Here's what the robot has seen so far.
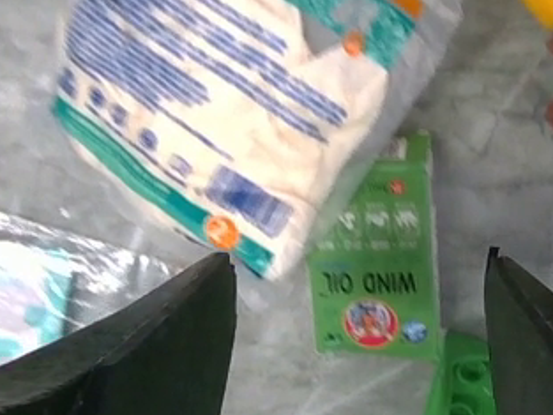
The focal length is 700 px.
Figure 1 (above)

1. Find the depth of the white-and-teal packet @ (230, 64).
Around 17.7cm
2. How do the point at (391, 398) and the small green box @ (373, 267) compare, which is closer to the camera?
The small green box @ (373, 267)
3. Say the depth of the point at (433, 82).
Around 18.3cm
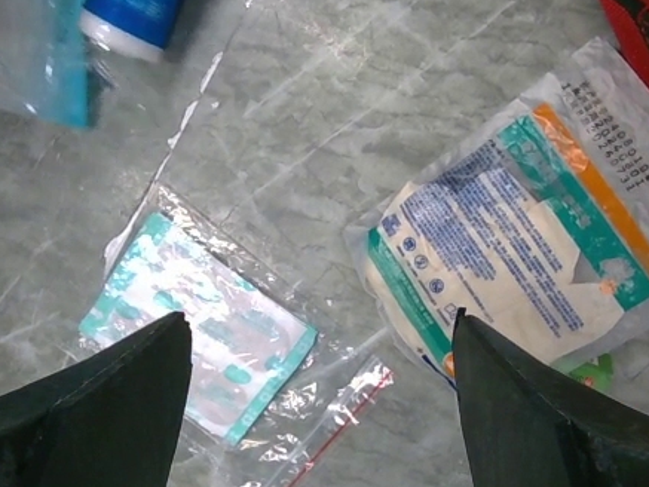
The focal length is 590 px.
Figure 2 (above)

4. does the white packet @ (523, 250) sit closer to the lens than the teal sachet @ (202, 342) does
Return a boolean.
True
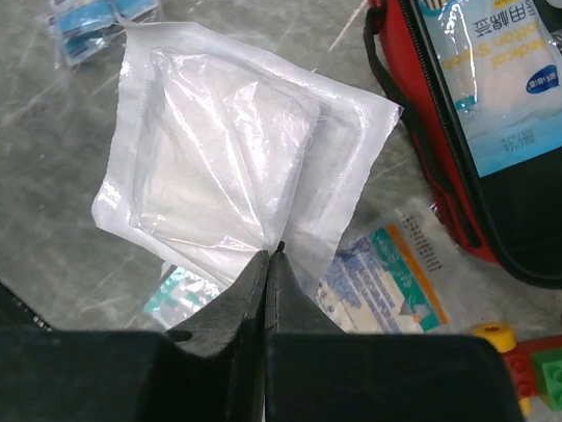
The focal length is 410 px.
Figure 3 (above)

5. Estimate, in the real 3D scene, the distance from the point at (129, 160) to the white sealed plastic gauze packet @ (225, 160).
Around 5.0cm
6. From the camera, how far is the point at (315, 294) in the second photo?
Around 25.0cm
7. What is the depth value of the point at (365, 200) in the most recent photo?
Around 31.4cm
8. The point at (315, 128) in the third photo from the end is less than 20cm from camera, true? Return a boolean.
True
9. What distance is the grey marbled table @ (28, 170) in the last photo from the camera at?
Around 35.9cm
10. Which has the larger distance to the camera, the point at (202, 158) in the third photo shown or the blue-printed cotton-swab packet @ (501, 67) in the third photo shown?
The blue-printed cotton-swab packet @ (501, 67) in the third photo shown
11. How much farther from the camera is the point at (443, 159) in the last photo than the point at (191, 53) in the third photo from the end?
5.6cm
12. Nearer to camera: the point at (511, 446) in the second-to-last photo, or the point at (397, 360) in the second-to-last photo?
The point at (511, 446) in the second-to-last photo
